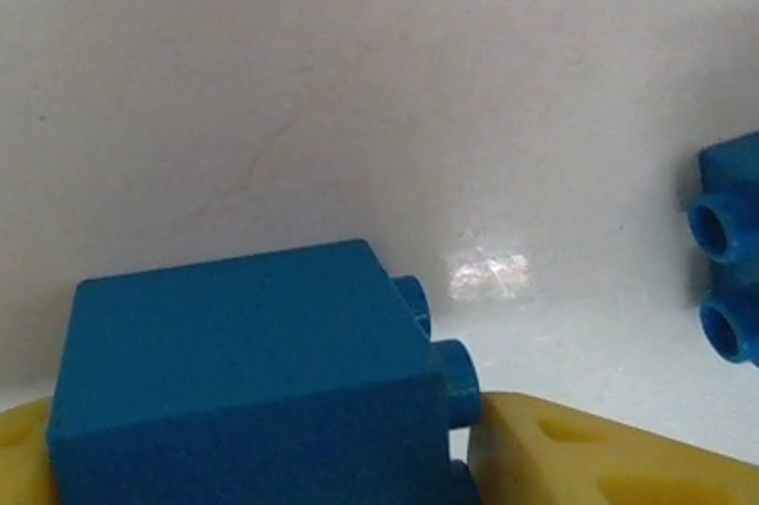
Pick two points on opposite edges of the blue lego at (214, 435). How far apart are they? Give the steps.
Real size ≈ 3.8 cm
Opposite edges: (49, 438), (447, 431)
Apparent size = √((447 - 49)² + (438 - 431)²) = 398 px
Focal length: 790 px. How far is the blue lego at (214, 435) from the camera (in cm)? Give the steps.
Distance from the camera = focal length · real size / apparent size = 790 · 3.8 / 398 = 7.5 cm
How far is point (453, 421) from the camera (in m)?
0.085
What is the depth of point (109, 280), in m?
0.101
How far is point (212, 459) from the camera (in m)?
0.075
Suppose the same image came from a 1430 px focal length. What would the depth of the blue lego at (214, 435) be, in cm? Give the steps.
Distance from the camera = focal length · real size / apparent size = 1430 · 3.8 / 398 = 13.7 cm
